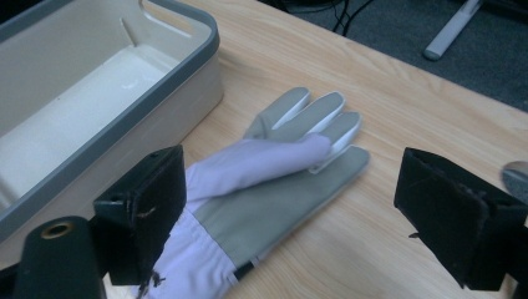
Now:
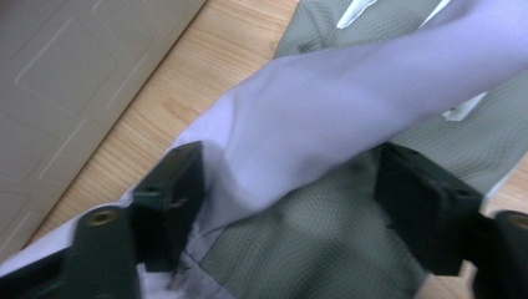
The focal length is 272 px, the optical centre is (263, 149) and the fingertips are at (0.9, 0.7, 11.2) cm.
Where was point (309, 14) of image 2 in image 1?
[261, 120]
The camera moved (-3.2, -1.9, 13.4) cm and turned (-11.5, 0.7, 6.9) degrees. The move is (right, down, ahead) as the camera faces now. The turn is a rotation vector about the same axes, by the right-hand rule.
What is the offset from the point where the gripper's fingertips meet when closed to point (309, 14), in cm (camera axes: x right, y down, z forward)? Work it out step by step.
Match in image 1: (261, 120)
Lens distortion: small
Without the rotation = (261, 120) rotated by (11.5, -0.7, -6.9) degrees = (251, 64)
Disparity in x = 251 - 309 = -58 px
Pixels from centre = 251 - 263 = -12 px
Depth = (focal length * move right - pixels from centre * move ahead) / disparity = (272 * (-3.2) - (-12) * 13.4) / (-58) = (-870.4 - (-160.8)) / (-58) = -709.6 / (-58) = 12.2 cm
Right of the camera = (x - centre x) * depth / focal length = (309 - 263) * 12.2 / 272 = 2.1 cm
Down from the camera = (y - centre y) * depth / focal length = (14 - 149) * 12.2 / 272 = -6.1 cm
From the fingertips = (right, down, depth) - fingertips = (2.1, -6.1, 12.2) - (0.9, 0.7, 11.2) = (1.2, -6.8, 1.0) cm
Between the fingers? no
